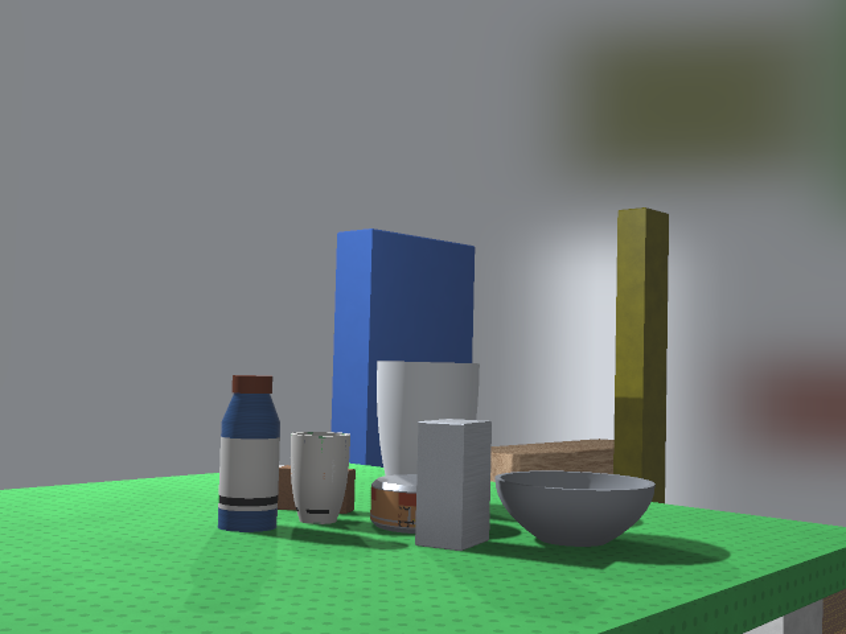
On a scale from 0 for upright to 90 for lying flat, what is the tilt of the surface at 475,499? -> 0 deg.
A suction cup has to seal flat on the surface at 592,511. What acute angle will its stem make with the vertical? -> 64 deg.
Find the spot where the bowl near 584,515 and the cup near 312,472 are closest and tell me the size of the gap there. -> 11.9 cm.
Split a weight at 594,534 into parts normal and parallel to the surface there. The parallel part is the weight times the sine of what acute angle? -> 41 deg.
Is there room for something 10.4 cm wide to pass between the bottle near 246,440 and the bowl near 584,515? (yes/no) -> Yes.
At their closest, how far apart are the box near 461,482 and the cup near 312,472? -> 8.7 cm.
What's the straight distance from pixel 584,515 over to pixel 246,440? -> 24.7 cm.
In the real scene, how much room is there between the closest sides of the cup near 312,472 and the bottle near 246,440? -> 1.5 cm.
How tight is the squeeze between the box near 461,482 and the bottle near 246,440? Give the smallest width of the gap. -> 11.6 cm.
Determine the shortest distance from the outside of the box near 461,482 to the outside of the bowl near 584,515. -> 0.5 cm.
